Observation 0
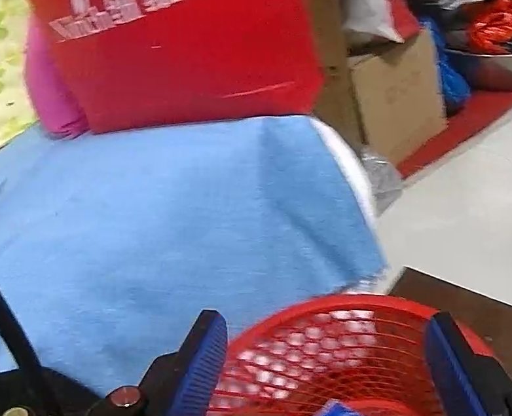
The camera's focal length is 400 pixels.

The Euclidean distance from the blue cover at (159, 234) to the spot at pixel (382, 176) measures 24.3 inches.
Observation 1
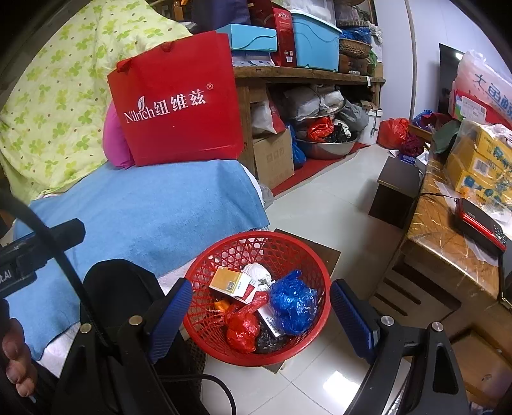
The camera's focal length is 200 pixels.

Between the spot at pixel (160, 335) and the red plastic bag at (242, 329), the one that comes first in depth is the spot at pixel (160, 335).
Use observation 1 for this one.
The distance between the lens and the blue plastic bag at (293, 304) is 10.7 inches.
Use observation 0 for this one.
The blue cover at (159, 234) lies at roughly 13.8 inches from the camera.
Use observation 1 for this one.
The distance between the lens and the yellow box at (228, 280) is 12.7 inches.
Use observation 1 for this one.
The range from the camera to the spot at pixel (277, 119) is 34.1 inches.
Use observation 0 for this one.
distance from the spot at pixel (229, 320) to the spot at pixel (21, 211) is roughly 13.6 inches
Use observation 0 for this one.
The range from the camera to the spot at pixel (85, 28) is 16.1 inches.
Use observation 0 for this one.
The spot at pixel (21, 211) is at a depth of 18.7 inches.
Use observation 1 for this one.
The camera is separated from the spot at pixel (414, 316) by 10.7 inches.
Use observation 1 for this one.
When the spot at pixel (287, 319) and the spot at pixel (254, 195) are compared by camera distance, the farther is the spot at pixel (254, 195).
